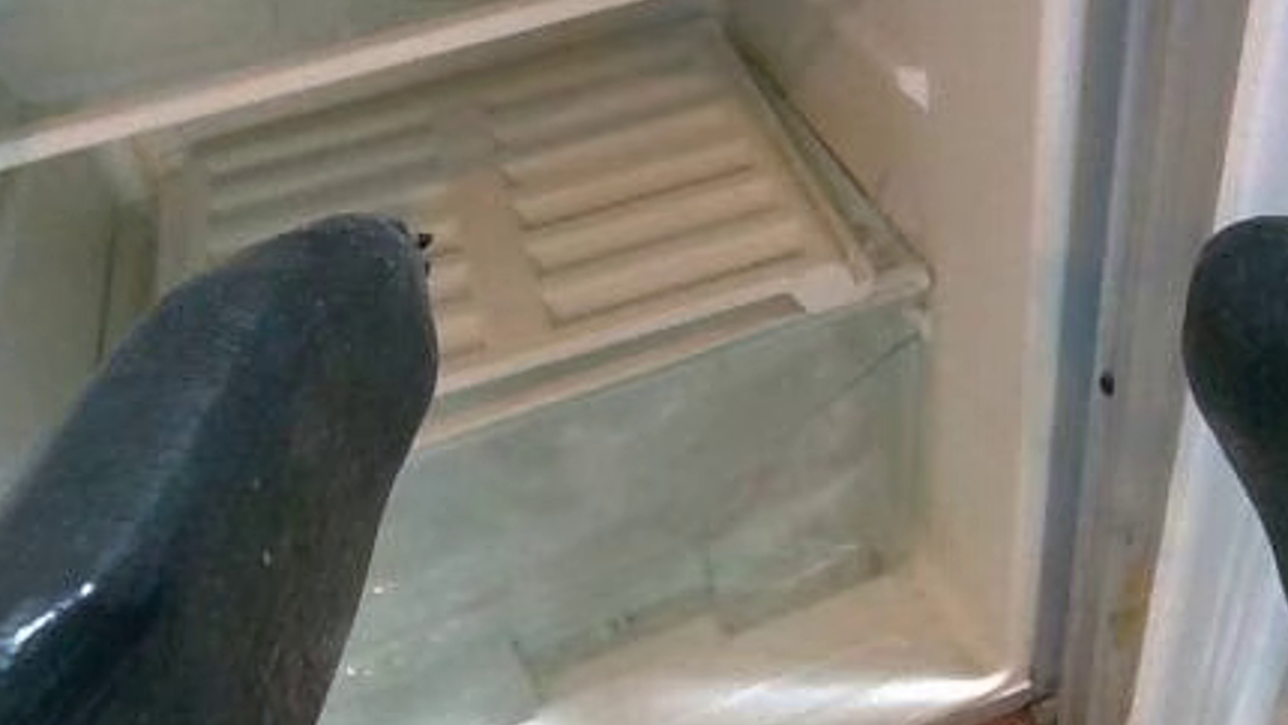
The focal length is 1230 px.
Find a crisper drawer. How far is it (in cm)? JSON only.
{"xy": [669, 435], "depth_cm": 57.8}
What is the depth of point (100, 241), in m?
0.613
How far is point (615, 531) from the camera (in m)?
0.604
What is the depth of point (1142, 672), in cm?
52.3
